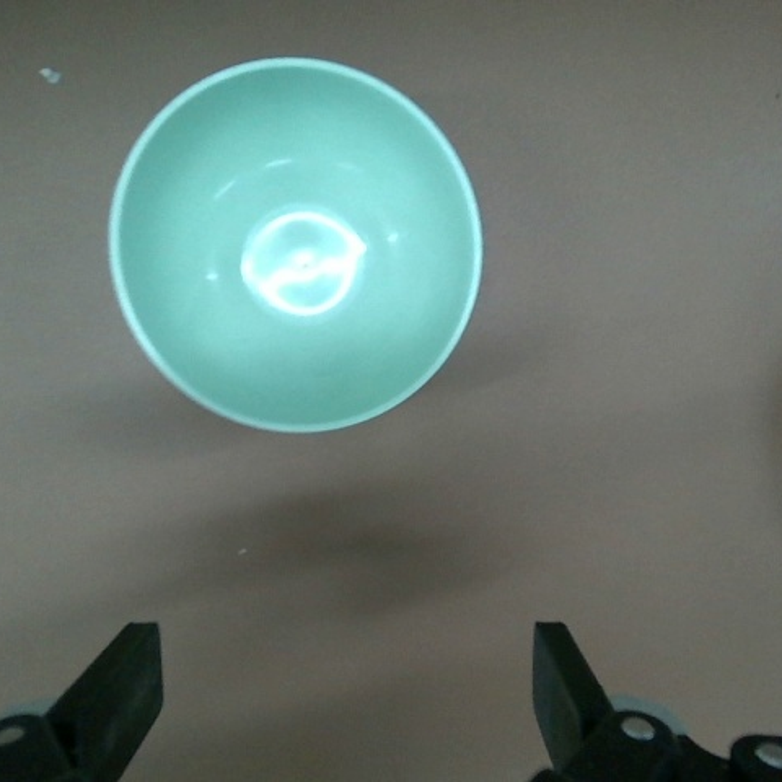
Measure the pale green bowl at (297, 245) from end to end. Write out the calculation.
Actual size: about 13.2 cm
Edge pixels: (109, 245), (481, 245)
Size in pixels = 481 - 109 = 372 px
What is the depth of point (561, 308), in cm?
30.3
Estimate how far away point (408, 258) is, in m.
0.267
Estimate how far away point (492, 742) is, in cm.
32.5
